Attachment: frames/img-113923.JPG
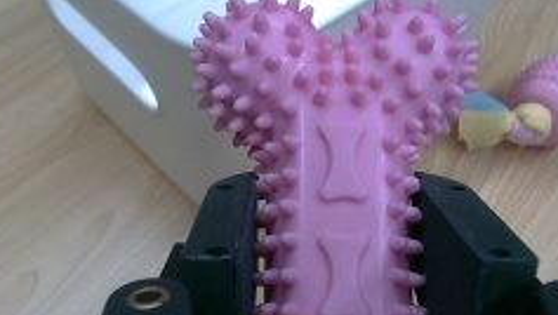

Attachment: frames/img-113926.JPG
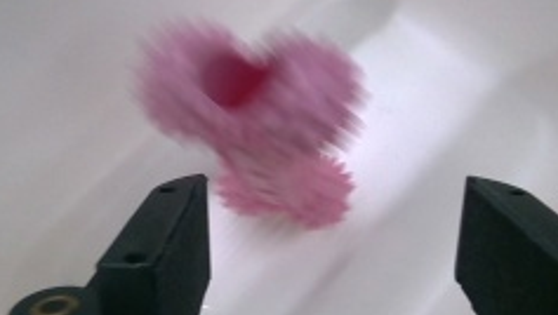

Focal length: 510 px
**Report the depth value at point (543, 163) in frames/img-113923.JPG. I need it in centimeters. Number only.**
33.0

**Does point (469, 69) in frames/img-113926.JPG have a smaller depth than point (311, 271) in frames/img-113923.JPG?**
No.

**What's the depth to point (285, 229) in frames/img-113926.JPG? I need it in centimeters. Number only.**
24.3

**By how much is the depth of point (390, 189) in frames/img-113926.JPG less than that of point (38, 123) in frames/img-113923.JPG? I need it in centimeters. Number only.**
7.3

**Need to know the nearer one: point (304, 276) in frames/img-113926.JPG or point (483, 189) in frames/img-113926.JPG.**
point (483, 189) in frames/img-113926.JPG

